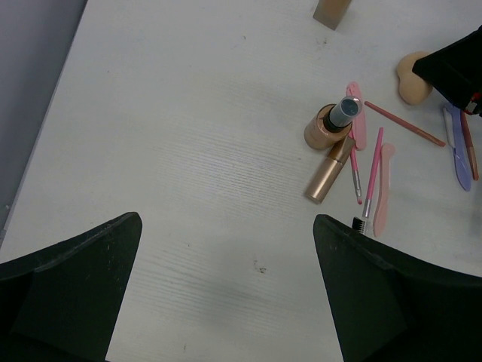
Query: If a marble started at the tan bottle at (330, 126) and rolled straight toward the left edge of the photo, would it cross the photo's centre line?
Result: yes
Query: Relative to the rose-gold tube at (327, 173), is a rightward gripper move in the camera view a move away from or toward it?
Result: toward
